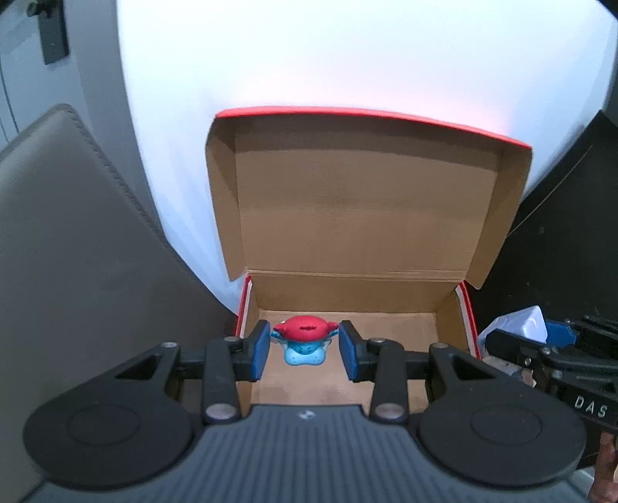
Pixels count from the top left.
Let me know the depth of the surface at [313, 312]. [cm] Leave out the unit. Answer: 39.7
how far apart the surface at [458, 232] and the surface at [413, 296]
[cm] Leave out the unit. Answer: 12.7
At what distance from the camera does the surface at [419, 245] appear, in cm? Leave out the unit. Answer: 29.2
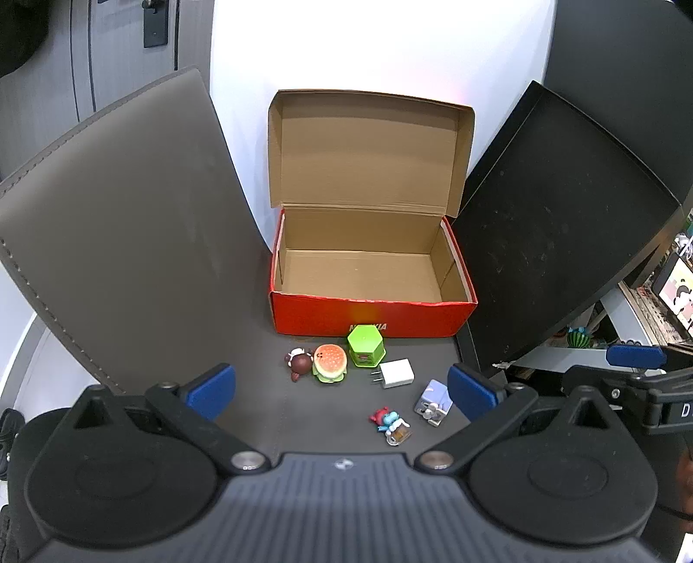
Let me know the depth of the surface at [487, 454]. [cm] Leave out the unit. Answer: 5.1
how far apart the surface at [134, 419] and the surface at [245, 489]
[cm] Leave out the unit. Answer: 5.5
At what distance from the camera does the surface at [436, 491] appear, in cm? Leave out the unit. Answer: 4.4
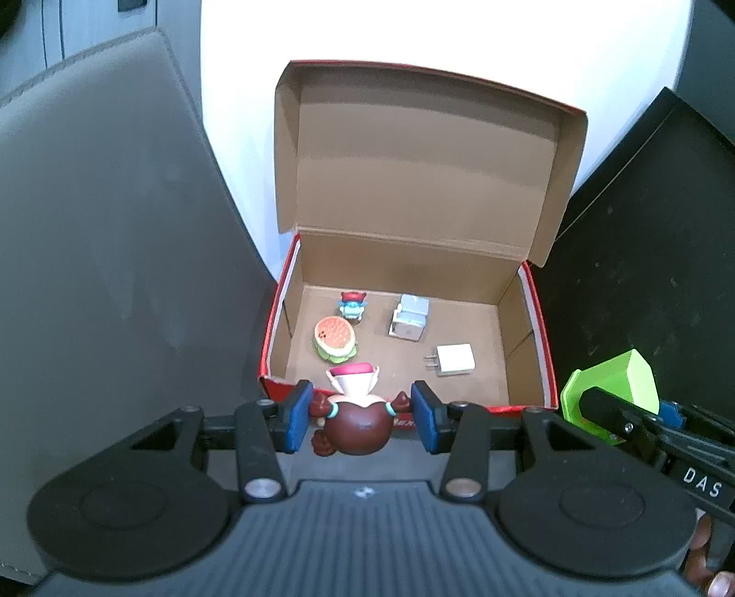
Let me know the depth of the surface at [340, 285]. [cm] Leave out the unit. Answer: 41.0
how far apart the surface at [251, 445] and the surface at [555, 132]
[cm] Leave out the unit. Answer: 36.2
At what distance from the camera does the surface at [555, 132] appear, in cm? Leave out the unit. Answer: 21.1
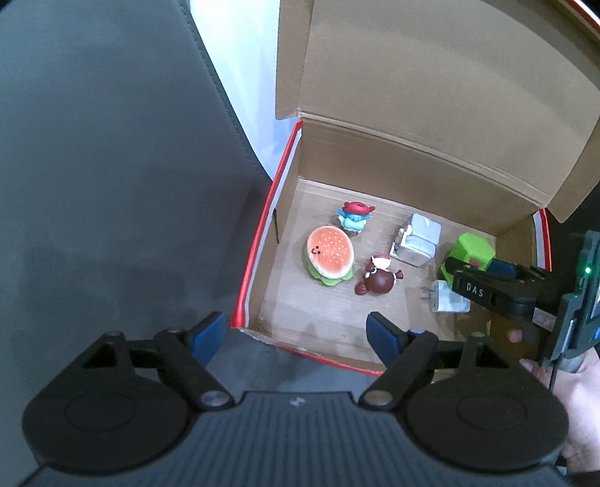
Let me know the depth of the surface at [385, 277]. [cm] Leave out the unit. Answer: 22.7
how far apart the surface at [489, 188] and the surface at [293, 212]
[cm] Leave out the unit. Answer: 22.2
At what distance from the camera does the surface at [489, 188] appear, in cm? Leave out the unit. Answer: 17.0
